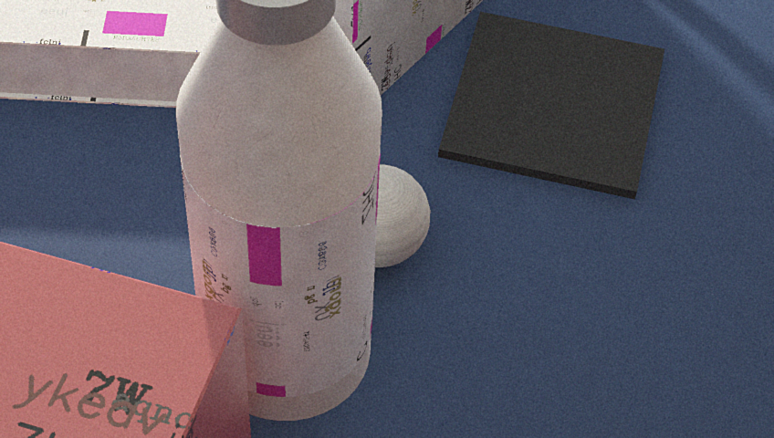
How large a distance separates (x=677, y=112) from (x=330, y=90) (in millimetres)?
226

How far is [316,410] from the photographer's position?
0.497 m

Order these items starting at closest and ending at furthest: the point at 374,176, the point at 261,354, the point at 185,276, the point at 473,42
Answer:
the point at 374,176, the point at 261,354, the point at 185,276, the point at 473,42

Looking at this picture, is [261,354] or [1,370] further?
[261,354]

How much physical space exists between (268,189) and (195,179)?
0.082 feet

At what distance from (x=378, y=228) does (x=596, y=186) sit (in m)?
0.092

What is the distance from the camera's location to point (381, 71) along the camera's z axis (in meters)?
0.573

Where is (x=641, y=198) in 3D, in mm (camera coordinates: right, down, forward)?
(91, -7, 559)

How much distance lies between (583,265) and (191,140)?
0.182 meters

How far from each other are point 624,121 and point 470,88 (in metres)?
0.059

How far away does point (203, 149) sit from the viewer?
0.405 meters

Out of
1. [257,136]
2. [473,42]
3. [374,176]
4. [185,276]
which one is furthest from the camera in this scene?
[473,42]

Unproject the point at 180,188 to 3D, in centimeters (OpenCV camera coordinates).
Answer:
(-7.4, -1.1, 55.4)

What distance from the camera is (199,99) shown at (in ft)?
1.321

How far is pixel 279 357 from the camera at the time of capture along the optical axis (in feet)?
1.534

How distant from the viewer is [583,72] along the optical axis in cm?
58.9

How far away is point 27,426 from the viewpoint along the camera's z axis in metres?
0.408

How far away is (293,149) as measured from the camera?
398 mm

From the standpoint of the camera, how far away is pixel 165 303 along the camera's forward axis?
0.433 meters

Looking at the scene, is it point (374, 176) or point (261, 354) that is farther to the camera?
point (261, 354)

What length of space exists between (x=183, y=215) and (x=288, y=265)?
0.411ft

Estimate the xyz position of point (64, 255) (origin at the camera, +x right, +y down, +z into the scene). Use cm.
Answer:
(-11.1, 1.2, 53.5)

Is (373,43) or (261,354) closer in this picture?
(261,354)
